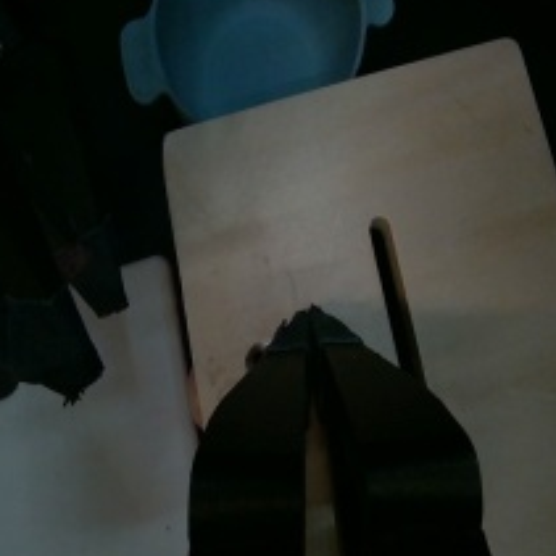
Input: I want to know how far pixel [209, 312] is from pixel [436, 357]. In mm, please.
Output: Approx. 79 mm
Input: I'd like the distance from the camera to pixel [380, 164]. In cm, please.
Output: Approx. 15.0 cm
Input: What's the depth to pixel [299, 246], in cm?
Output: Approx. 14.5 cm
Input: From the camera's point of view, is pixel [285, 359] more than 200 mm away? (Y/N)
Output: N
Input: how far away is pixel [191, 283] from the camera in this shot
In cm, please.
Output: Approx. 14.3 cm
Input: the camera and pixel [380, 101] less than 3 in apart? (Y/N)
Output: N
